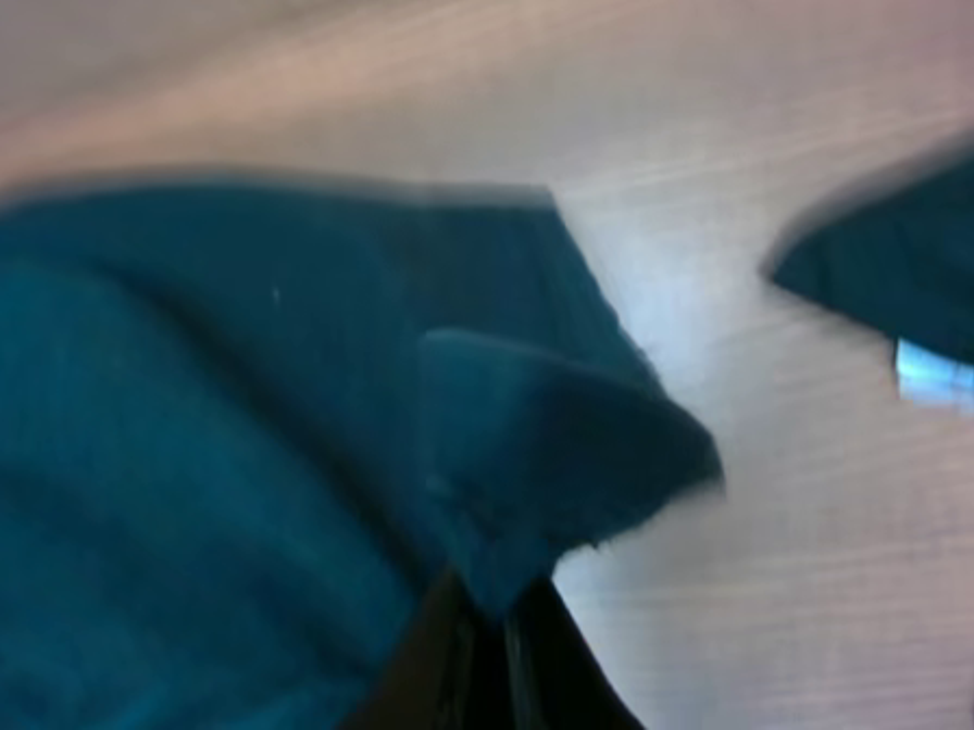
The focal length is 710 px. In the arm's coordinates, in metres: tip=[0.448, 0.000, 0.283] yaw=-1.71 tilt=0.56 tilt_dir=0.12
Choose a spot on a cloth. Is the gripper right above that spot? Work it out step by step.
Cloth: at (203, 400)
Where the gripper would land: (581, 461)
Gap right in the image: about -0.189 m
Gap up in the image: about 0.032 m
Image right, in the arm's axes = (cos(yaw), sin(yaw)) = (cos(-1.71), sin(-1.71)) = (-0.139, -0.990)
Image up, in the arm's axes = (-sin(yaw), cos(yaw)) = (0.990, -0.139)
Move = gap right * image right + gap up * image up = -0.189 * (-0.139, -0.990) + 0.032 * (0.990, -0.139) = (0.058, 0.183) m
New position = tip + move = (0.448, 0.000) + (0.058, 0.183) = (0.506, 0.183) m
Length of the move = sqrt(0.058^2 + 0.183^2) = 0.192 m
Lined up (within 0.02 m)? 0.192 >= 0.02, so no
